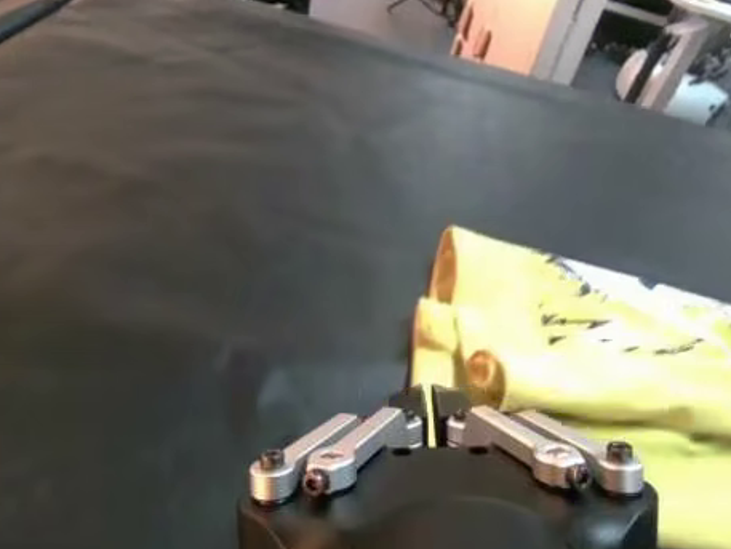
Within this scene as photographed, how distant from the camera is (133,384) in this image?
241mm

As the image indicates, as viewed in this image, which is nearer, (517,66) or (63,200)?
(63,200)

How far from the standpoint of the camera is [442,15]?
10.885ft

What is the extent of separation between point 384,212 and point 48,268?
0.201 meters

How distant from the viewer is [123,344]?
10.04 inches

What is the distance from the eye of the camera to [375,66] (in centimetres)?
53.3

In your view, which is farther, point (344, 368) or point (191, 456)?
point (344, 368)

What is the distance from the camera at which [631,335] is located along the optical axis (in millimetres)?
288

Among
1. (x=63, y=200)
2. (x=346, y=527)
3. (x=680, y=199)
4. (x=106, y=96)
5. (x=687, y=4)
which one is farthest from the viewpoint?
(x=687, y=4)

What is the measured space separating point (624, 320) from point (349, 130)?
0.262 metres

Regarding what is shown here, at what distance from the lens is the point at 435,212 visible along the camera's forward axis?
0.383 meters

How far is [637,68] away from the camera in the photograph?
8.808 ft

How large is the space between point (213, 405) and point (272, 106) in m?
0.279

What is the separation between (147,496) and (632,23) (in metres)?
4.176

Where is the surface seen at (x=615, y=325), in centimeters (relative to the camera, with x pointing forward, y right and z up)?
(29.2, 14.4, -3.0)

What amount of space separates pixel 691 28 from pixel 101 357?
1532 millimetres

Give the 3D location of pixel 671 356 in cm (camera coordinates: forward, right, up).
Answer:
(27.1, 16.5, -4.4)

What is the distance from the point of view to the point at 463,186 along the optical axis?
0.413 meters

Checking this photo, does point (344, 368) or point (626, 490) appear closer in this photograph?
point (626, 490)

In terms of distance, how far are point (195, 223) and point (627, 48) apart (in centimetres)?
407.2

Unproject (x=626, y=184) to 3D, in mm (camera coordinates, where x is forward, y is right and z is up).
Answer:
(471, 244, 84)

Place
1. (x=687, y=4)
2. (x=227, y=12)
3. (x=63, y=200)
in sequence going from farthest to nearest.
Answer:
(x=687, y=4) > (x=227, y=12) > (x=63, y=200)

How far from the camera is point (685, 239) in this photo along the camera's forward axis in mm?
426
